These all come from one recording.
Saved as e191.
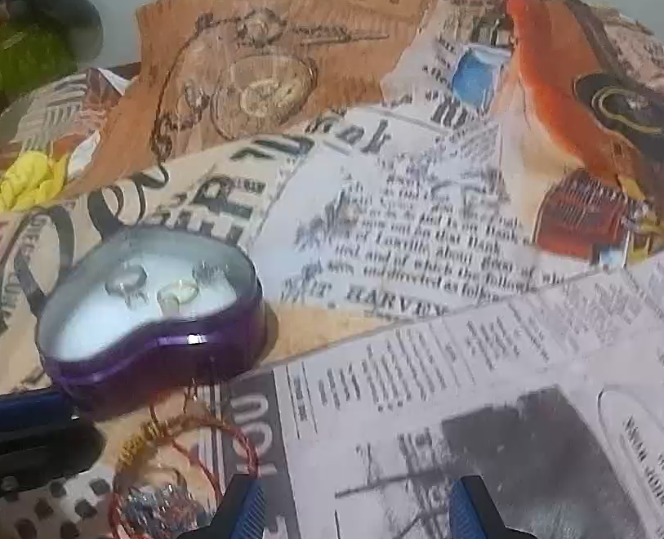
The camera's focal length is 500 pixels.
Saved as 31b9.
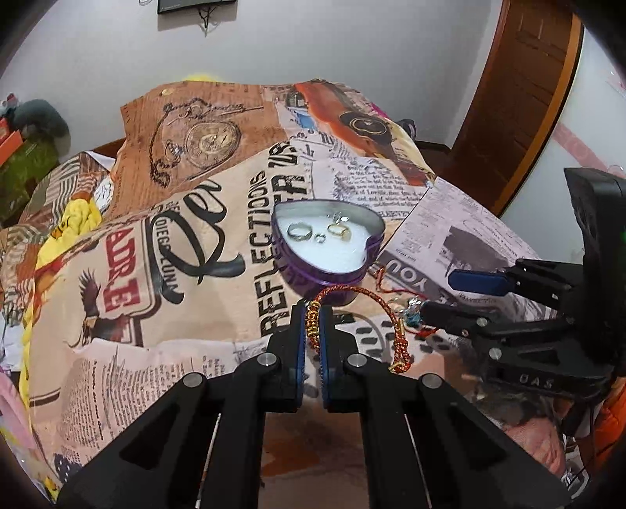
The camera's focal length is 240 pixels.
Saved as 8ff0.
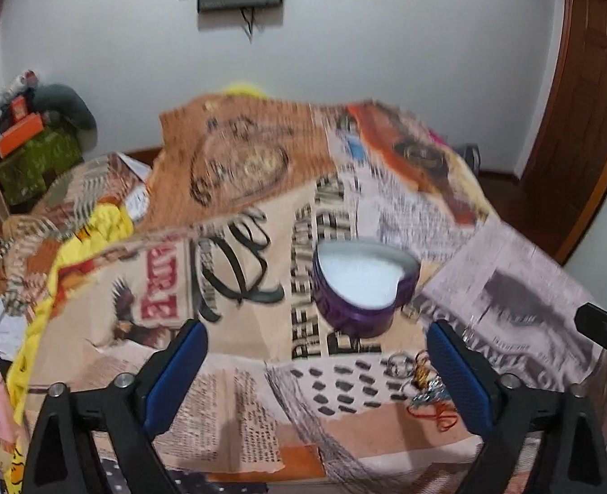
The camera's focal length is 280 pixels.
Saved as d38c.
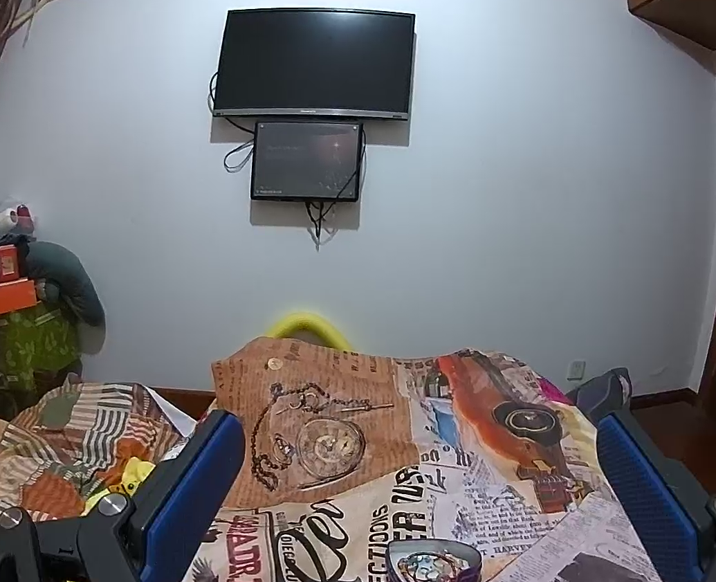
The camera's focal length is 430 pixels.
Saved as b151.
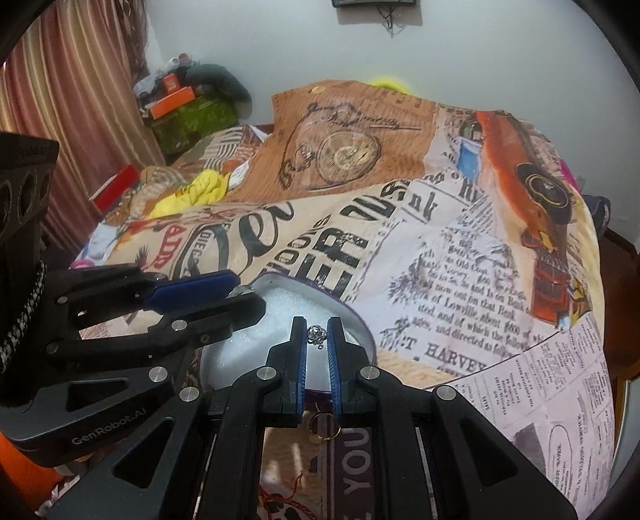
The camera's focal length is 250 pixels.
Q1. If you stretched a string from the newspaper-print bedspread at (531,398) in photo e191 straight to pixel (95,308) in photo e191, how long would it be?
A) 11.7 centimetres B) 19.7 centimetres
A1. B)

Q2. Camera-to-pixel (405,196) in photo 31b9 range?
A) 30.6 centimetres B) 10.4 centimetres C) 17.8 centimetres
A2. A)

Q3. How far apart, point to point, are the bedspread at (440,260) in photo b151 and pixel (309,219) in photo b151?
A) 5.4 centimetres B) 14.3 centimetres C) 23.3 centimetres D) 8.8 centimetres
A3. B)

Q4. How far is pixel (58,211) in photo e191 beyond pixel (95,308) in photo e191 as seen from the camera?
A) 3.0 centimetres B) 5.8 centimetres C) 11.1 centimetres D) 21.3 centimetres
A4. C)

